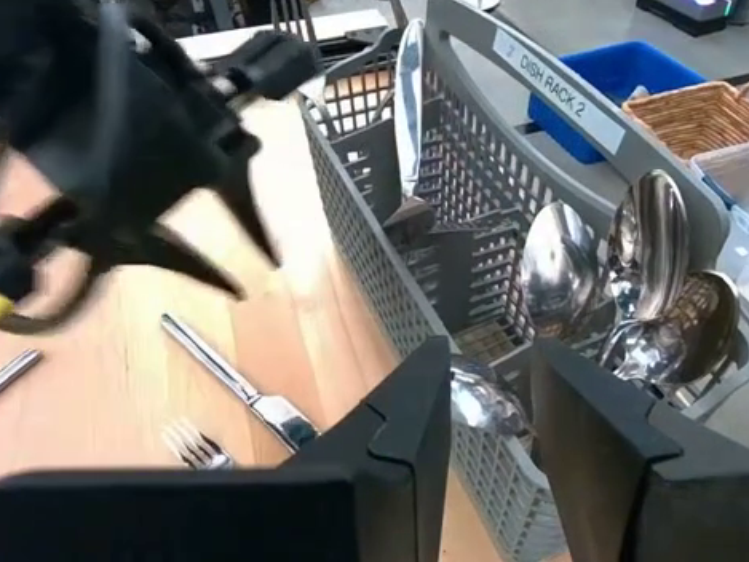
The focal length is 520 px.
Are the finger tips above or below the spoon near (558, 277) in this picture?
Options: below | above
below
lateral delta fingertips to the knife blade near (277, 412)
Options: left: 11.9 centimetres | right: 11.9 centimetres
left: 11.9 centimetres
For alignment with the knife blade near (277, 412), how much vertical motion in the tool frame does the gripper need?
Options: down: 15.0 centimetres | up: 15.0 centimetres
down: 15.0 centimetres
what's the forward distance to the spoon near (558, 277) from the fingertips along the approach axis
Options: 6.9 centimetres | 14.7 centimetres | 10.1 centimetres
10.1 centimetres
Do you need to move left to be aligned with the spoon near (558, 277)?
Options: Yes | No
No
